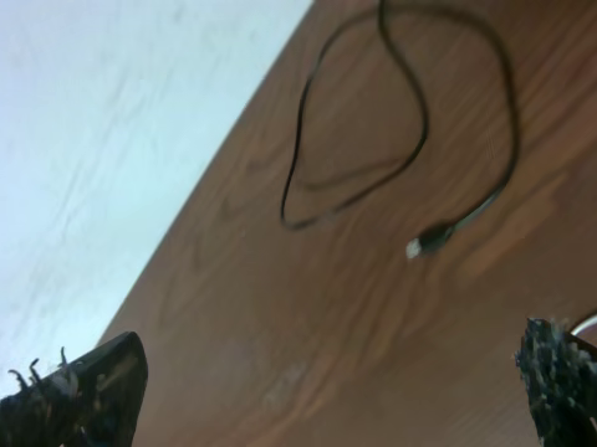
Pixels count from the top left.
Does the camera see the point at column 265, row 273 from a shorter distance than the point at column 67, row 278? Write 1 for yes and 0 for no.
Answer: 1
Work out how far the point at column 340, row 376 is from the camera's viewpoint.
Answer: ~40.5 centimetres
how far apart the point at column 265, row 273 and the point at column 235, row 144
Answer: ~18.4 centimetres
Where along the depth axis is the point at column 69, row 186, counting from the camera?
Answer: ~50.7 centimetres
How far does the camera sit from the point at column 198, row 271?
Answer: ~59.0 centimetres
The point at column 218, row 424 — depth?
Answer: ~53.1 centimetres
